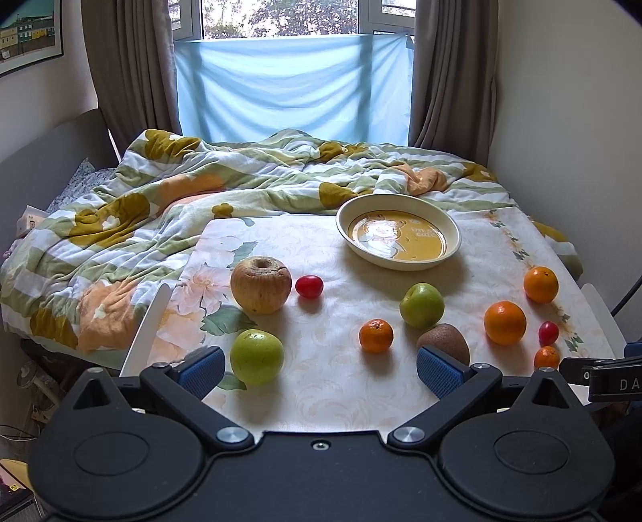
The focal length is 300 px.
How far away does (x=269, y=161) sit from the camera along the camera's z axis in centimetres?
101.0

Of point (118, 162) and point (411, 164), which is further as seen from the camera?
point (118, 162)

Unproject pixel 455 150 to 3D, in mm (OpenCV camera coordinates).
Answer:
(724, -698, 1390)

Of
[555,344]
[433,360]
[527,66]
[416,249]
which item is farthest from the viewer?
[527,66]

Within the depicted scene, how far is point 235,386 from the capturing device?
281 mm

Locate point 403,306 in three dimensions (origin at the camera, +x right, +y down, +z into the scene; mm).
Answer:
(92, 29, 323)

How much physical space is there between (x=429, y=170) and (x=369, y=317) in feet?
2.867

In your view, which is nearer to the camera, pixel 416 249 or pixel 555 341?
pixel 555 341

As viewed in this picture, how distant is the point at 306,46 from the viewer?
116.8 centimetres

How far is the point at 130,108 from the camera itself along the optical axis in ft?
3.636

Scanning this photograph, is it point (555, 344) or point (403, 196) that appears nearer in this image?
point (555, 344)

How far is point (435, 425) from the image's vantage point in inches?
2.52

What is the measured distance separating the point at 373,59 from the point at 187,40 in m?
0.993

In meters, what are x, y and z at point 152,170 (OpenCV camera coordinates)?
(-0.642, -0.421, 0.956)

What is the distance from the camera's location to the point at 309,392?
0.910ft

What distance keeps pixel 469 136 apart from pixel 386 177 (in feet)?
2.706

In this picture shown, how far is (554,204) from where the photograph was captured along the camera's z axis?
0.851m

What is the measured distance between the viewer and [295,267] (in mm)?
412

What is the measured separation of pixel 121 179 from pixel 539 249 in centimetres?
128.5

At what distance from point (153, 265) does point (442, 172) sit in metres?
1.019

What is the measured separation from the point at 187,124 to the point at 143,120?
28.8 centimetres

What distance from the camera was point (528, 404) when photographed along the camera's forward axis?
0.064 m

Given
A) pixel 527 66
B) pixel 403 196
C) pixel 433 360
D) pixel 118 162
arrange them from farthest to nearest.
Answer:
pixel 118 162 > pixel 527 66 > pixel 403 196 > pixel 433 360
